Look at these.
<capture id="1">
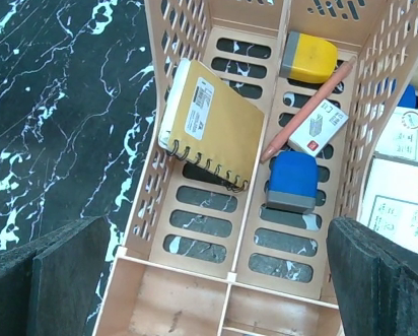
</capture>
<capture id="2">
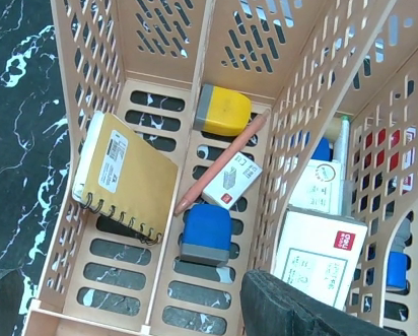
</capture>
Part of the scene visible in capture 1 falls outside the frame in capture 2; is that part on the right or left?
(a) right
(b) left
b
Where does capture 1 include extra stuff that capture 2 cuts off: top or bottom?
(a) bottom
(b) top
a
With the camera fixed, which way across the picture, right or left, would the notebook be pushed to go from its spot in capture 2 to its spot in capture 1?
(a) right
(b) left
a
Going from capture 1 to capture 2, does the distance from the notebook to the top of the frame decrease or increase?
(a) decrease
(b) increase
b
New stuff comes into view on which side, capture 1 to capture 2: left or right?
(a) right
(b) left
a
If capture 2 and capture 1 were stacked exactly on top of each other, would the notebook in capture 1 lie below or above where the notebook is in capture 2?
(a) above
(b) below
a
